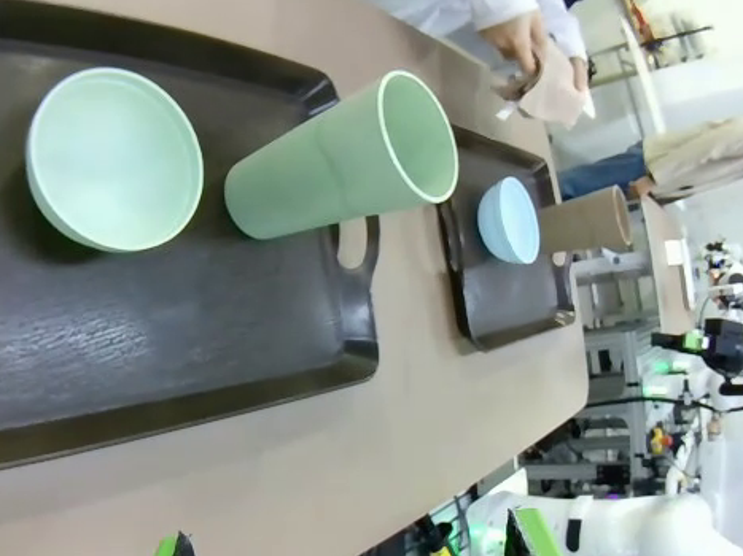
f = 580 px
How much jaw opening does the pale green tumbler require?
75 mm
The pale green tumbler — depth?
351 mm
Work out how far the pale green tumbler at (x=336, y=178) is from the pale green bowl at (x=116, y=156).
146 mm
